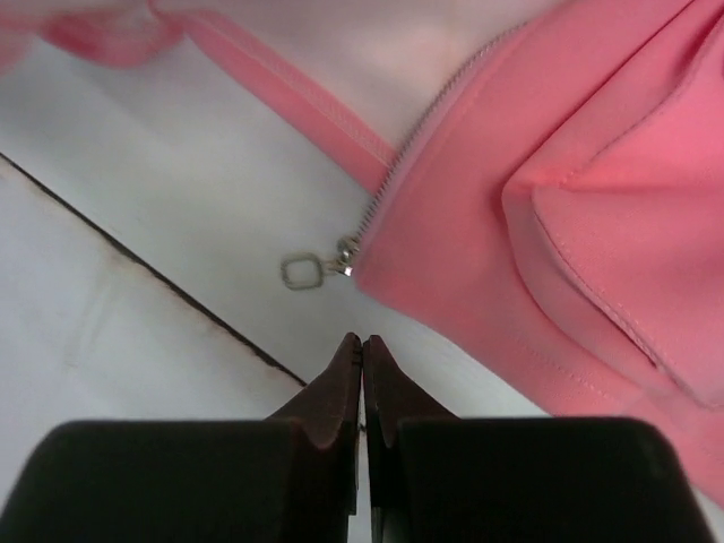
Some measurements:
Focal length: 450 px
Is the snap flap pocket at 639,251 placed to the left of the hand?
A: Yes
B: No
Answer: B
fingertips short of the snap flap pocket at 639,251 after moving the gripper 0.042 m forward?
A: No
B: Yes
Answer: A
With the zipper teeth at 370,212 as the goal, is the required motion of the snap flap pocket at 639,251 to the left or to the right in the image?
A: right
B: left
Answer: B
